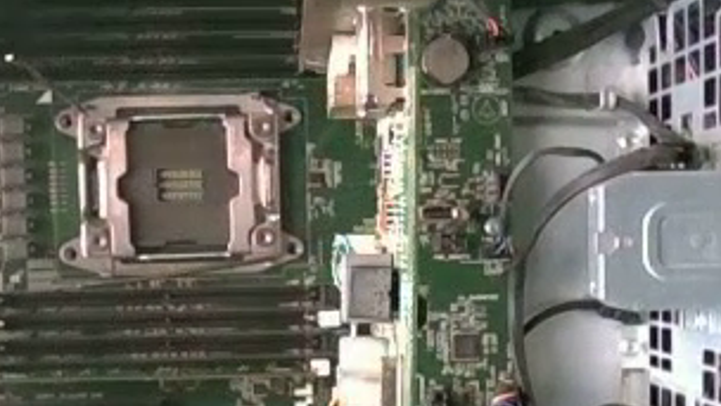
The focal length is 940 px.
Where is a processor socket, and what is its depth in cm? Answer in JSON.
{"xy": [179, 174], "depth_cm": 39.5}
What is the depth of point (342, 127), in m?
0.400
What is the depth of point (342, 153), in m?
0.401
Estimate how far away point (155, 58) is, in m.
0.393
